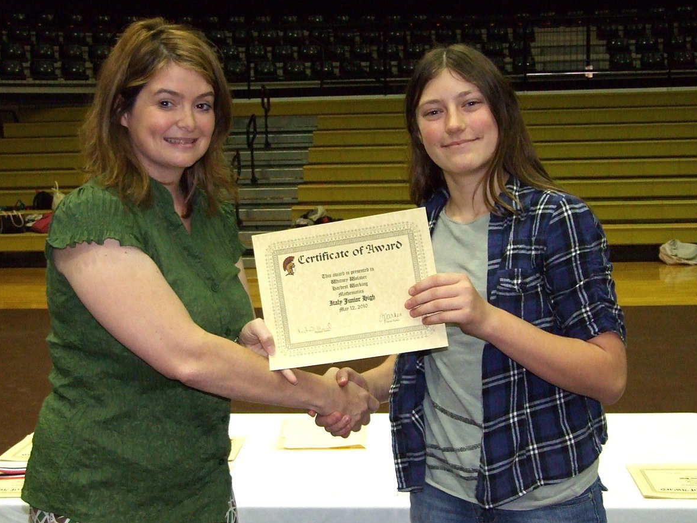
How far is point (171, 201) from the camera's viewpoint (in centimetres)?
155

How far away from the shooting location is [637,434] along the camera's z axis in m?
2.13

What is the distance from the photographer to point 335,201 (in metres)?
10.4

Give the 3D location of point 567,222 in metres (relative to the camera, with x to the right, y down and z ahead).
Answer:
(0.39, -0.07, 1.36)

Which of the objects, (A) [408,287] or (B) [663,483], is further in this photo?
(B) [663,483]

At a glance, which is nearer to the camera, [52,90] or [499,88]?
[499,88]

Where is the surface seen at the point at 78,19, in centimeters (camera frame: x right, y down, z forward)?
(-455, -408, 1290)

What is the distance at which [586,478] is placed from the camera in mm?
1421

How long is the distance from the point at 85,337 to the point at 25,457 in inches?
33.0

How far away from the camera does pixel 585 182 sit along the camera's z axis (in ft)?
33.0

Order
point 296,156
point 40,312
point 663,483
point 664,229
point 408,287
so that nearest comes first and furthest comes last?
point 408,287 → point 663,483 → point 40,312 → point 664,229 → point 296,156

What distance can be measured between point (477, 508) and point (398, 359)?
1.09ft

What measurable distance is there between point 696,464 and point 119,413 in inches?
54.9

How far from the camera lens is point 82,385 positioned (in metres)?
1.42

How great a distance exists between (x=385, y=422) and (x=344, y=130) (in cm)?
952

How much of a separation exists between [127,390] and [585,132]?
10409 millimetres

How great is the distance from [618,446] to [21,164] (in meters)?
11.2

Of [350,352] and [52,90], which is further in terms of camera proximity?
[52,90]

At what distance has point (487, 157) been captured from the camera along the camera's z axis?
1.48m

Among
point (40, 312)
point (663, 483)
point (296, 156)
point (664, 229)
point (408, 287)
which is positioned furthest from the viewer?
point (296, 156)

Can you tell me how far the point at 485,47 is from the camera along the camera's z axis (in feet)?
38.8

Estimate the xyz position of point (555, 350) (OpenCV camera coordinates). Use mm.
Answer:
(355, 153, 1312)

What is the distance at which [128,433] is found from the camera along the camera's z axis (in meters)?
1.42
